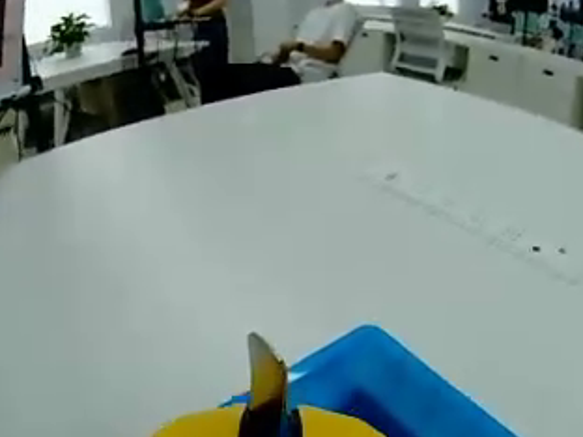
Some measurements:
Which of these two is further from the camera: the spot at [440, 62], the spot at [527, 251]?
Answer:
the spot at [440, 62]
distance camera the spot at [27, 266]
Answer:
0.327m
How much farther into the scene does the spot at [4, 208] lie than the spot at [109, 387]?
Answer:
0.211m
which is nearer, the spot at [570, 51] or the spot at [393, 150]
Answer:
the spot at [393, 150]
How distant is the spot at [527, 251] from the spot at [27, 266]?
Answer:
0.496m
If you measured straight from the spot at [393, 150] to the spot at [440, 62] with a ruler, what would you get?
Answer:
2.109m
